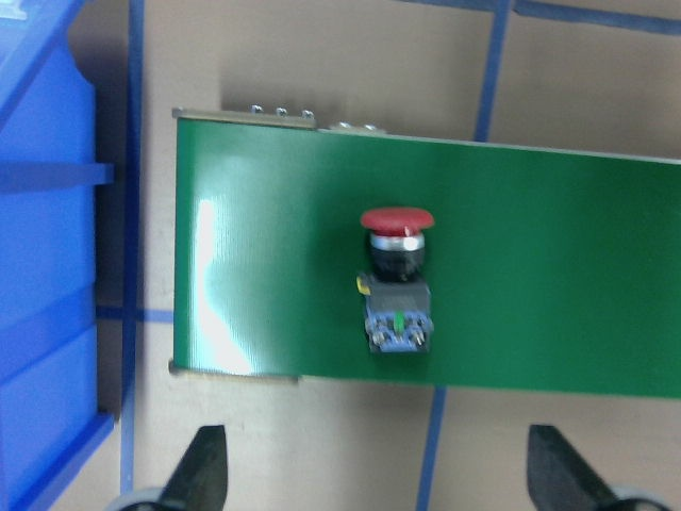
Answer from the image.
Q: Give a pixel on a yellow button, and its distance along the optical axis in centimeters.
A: No yellow button in view, so I can't say.
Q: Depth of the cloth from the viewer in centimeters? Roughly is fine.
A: I don't see the cloth anywhere in the frame.
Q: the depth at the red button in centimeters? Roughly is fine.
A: Roughly 28 centimetres
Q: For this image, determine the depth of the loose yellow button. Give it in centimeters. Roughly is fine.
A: No loose yellow button in view, so I can't say.
